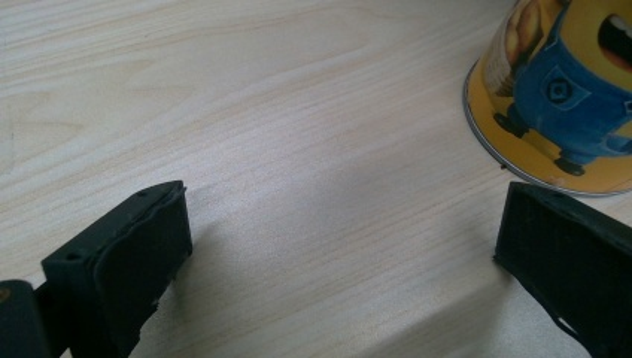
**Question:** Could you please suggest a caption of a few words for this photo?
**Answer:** Cartoon tin on a wooden surface

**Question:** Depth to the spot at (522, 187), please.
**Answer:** Around 7.7 cm

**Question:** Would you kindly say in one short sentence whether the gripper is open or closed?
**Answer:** The gripper is open.

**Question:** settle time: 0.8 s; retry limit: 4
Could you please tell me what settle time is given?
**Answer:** 0.8 s

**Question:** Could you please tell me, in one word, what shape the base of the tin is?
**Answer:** Round

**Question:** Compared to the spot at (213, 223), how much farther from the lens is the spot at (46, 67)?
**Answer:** Around 2.8 cm

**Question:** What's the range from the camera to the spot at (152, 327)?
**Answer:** Around 8.8 cm

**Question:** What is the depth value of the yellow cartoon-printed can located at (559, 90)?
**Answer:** Around 8.1 cm

